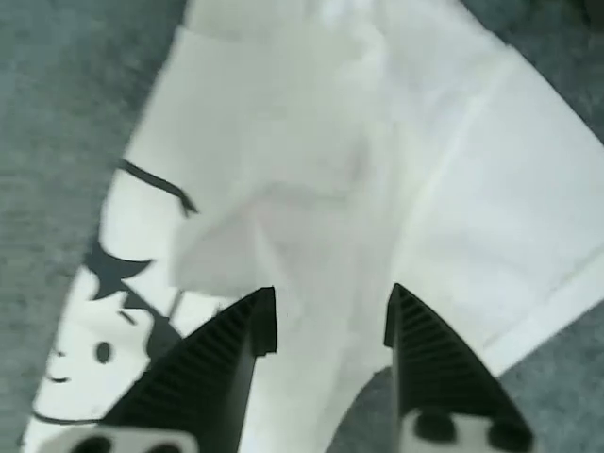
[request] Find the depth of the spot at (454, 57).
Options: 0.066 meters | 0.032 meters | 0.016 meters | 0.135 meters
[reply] 0.135 meters
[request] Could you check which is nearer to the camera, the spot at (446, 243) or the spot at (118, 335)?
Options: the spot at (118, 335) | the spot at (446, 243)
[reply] the spot at (446, 243)
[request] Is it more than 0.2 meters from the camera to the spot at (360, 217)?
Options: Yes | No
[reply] No
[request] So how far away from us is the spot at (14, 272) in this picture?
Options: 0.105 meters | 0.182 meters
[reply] 0.182 meters
